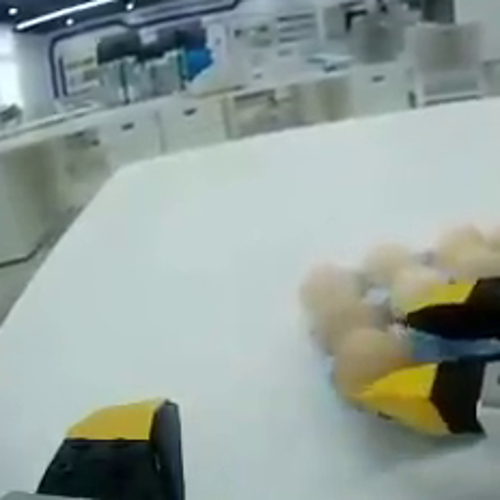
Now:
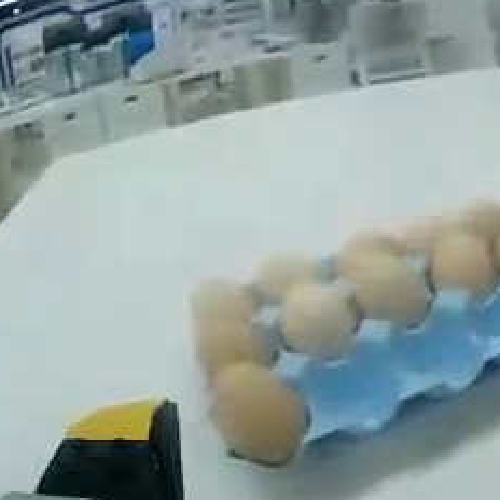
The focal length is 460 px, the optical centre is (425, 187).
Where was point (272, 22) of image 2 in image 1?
[326, 42]
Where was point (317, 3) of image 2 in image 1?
[374, 24]
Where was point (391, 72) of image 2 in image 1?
[446, 93]
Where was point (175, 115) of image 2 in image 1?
[232, 129]
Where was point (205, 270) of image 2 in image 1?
[298, 265]
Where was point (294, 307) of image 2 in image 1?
[404, 286]
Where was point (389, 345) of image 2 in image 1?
hidden
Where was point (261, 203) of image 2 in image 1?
[344, 208]
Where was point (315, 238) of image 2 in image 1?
[401, 239]
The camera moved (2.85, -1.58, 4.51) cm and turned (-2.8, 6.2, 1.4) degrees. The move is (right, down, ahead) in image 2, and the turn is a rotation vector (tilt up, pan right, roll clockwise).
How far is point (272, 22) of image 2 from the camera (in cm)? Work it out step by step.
Same point in image 1: (326, 42)
Lens distortion: too large to triangulate
Depth ≈ 505.2 cm
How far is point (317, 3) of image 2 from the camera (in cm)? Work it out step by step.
Same point in image 1: (374, 24)
Lens distortion: too large to triangulate
Depth ≈ 324.8 cm
